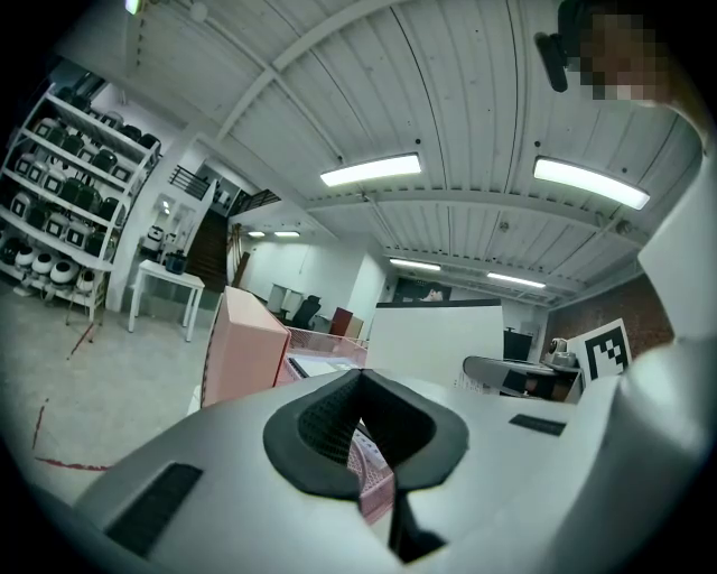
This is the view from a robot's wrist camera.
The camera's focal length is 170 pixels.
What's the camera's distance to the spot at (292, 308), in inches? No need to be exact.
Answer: 156
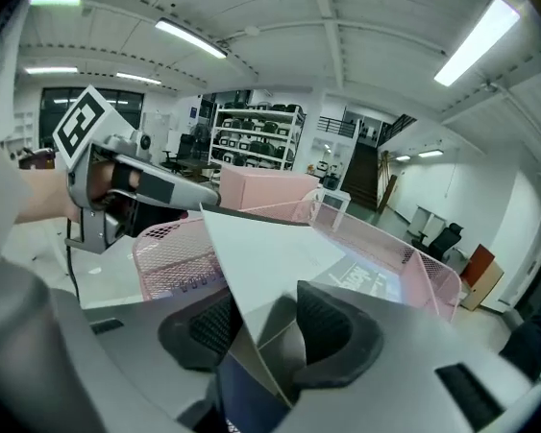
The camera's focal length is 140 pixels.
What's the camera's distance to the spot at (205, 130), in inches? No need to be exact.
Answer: 203
